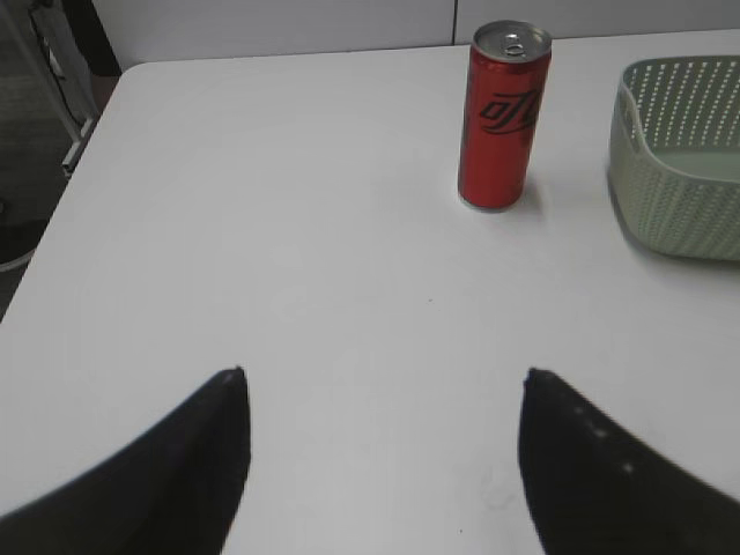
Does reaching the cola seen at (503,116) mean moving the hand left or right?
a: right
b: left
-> a
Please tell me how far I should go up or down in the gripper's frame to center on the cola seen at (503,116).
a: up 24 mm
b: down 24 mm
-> a
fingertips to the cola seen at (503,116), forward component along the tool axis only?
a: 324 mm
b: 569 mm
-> a
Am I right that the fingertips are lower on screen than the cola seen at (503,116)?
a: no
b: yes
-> b
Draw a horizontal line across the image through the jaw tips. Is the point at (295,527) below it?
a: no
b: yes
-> b
